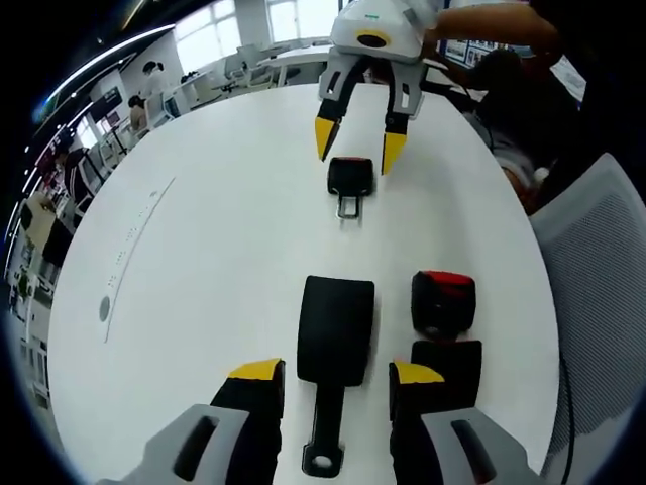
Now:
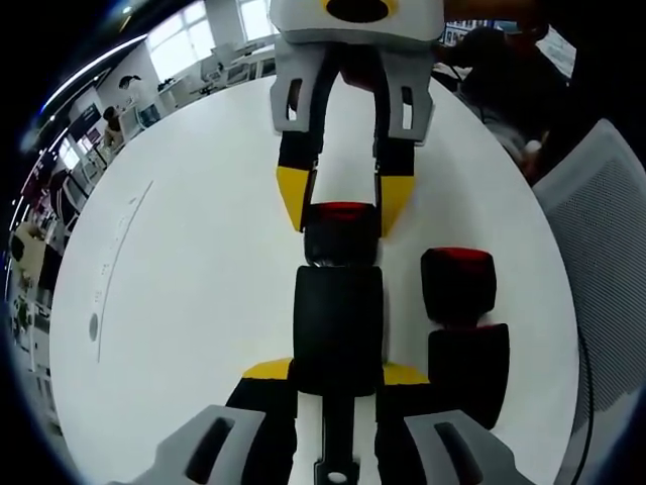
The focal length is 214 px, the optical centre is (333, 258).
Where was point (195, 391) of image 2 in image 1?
[202, 374]
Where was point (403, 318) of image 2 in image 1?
[392, 328]
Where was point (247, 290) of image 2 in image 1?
[261, 290]
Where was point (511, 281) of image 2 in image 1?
[494, 305]
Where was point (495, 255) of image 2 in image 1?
[477, 280]
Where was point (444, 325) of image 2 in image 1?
[427, 337]
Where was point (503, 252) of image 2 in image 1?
[490, 278]
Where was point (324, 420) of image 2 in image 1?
[316, 407]
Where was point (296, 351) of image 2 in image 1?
[298, 349]
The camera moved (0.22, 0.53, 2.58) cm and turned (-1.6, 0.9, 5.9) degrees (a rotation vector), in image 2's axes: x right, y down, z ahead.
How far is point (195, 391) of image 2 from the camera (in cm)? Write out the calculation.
Match in image 1: (202, 374)
Lens distortion: too large to triangulate
Depth by eye ≈ 12.0 cm
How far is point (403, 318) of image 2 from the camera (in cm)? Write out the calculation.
Match in image 1: (392, 328)
Lens distortion: small
Corrected for the turn = (392, 328) rotated by (1.6, -0.9, -5.9) degrees = (394, 315)
Shift in x = 394 - 403 = -9 px, too small to triangulate
Depth by eye ≈ 13.8 cm
